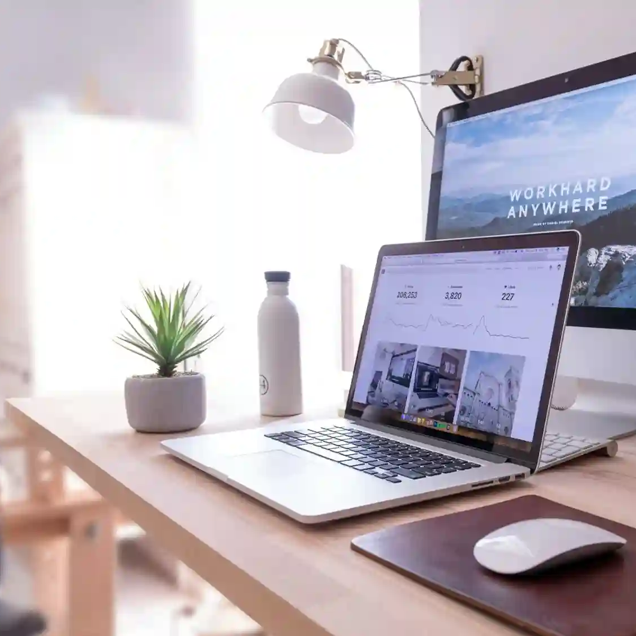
I'm trying to tell which is farther from the camera, the white bottle at (279, 348) or the laptop at (424, 387). Tell me briefly. Answer: The white bottle, by depth.
how long is the thing, the laptop at (424, 387)
In centimetres, please. Answer in a sentence. Answer: My estimate is 41.1 cm.
If you measured the longest edge of the white computer mouse at (542, 545) and of the white bottle at (279, 348), which would be greater? Tell me briefly. Answer: Going with the white bottle.
Which sits further from the lens, the laptop keyboard at (371, 453) or the white computer mouse at (542, 545)? Answer in a sentence. Answer: It's the laptop keyboard.
